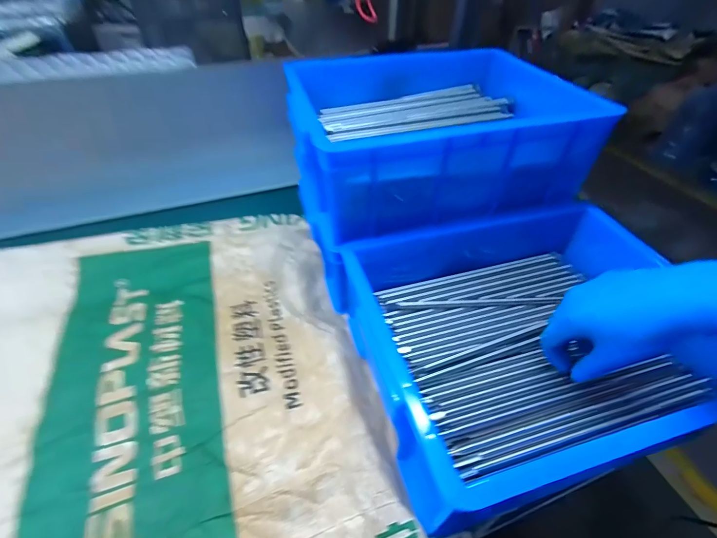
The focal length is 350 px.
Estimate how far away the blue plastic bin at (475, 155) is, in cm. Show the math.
Edge pixels: (293, 135), (625, 111)
True span: about 43.7 cm
Span in pixels = sqrt((625 - 293)^2 + (135 - 111)^2) = 333 px
Distance from the camera = focal length * true span / span in pixels = 350 * 43.7 / 333 = 45.9 cm
